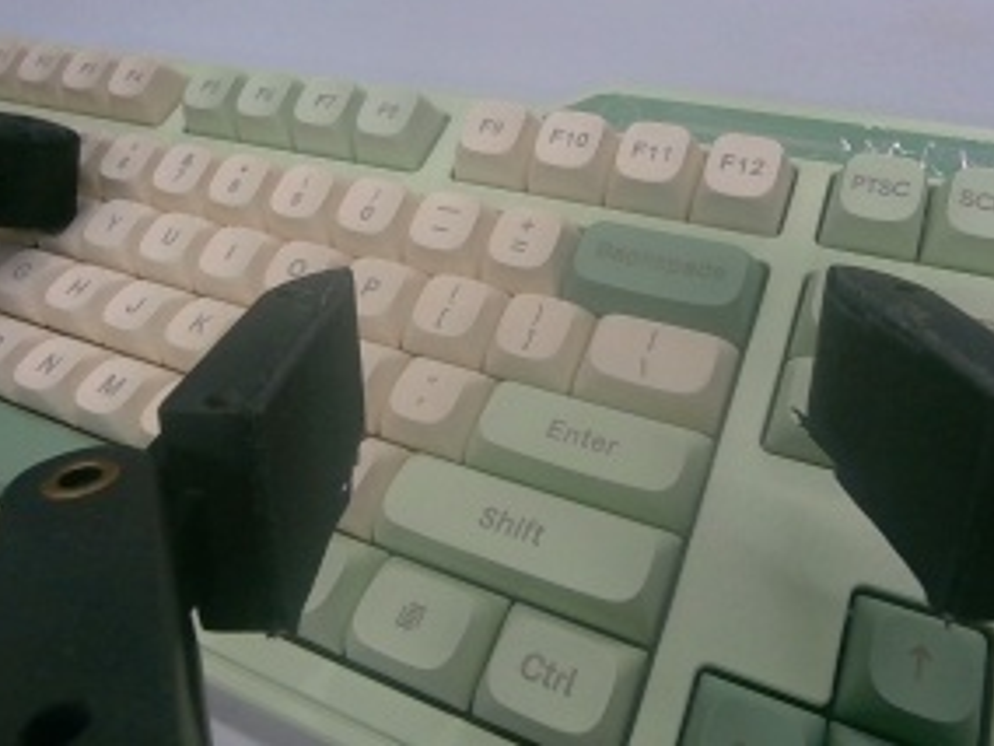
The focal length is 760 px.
Input: Do you know how wide the Shift key at (554,551) is? I need it in cm.
Output: Somewhere near 1.6 centimeters.
Input: Need to know how long the Shift key at (554,551) is before moving on. I need it in cm.
Output: Probably 4.8 centimeters.
Input: Estimate the camera's range to the Shift key at (554,551). I need it in cm.
Output: About 12.1 centimeters from the camera.
